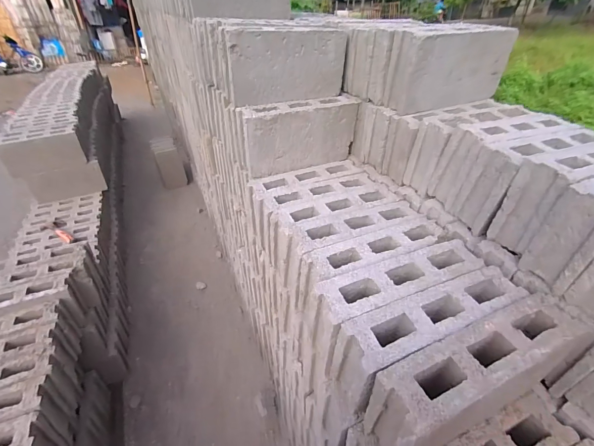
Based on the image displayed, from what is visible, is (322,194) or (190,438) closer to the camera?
(322,194)

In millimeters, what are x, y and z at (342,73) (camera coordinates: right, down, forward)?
(154, -510, 1057)

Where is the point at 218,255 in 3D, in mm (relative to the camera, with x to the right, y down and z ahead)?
(-559, 232, 2205)

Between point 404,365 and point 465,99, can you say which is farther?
point 465,99

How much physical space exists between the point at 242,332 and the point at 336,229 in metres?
1.208

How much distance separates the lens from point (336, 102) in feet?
3.405

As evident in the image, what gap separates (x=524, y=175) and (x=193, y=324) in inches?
68.19

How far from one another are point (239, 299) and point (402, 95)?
1.447 m

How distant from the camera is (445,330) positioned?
1.828ft

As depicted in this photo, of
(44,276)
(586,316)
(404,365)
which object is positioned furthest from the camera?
(44,276)

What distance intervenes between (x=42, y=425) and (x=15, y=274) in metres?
0.612

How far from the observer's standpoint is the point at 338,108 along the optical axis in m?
1.022

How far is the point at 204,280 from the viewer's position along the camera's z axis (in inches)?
78.98

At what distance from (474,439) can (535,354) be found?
221mm

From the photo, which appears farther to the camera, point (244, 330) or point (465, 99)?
point (244, 330)

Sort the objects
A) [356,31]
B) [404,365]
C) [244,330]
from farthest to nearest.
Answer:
[244,330]
[356,31]
[404,365]

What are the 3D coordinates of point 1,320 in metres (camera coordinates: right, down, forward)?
(-0.974, 0.321, 1.021)

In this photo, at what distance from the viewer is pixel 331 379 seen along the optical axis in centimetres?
68.0

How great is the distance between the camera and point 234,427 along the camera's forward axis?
1.355 meters

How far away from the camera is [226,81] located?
0.992 m

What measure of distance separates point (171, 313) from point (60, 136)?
49.10 inches

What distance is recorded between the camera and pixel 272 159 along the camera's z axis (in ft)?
3.314

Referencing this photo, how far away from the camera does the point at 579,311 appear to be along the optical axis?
1.913 ft
